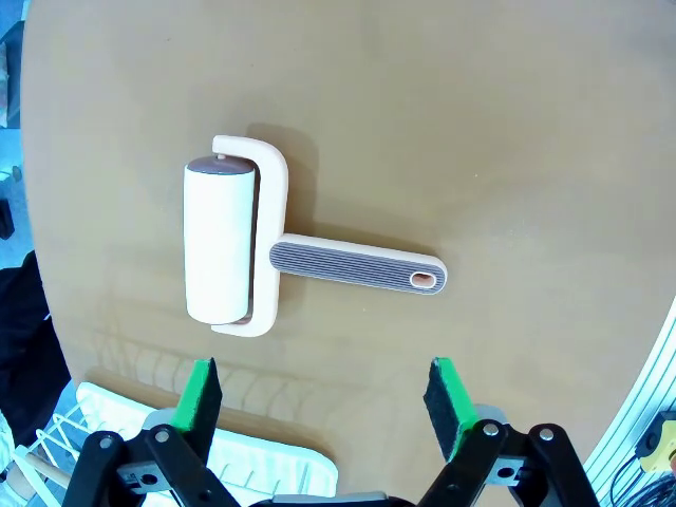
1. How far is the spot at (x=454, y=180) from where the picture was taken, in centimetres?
23.2 cm
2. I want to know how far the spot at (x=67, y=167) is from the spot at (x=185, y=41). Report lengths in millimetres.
153 mm
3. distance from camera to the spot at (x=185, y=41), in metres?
0.214 m
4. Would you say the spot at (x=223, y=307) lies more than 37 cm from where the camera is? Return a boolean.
False
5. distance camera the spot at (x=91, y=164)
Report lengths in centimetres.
25.8 cm
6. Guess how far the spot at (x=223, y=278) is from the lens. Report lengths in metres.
0.230 m
